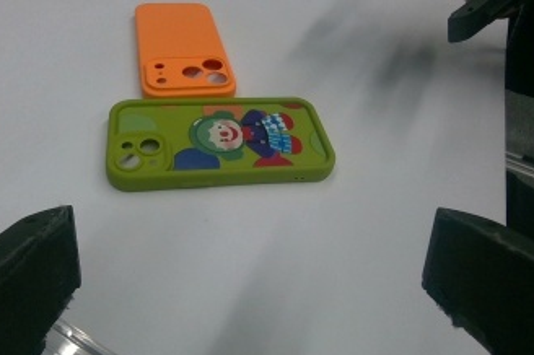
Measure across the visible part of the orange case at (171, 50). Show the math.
Actual span ~ 7.2 cm
Edge pixels: (137, 50), (223, 50)
Apparent span = 223 - 137 = 86 px
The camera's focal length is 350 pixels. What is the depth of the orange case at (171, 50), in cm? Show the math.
Distance = focal length * actual span / apparent span = 350 * 7.2 / 86 = 29.3 cm
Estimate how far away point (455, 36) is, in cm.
24.3
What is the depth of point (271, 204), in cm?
21.6
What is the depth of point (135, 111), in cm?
23.8
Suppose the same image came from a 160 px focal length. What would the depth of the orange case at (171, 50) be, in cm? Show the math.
Distance = focal length * actual span / apparent span = 160 * 7.2 / 86 = 13.4 cm
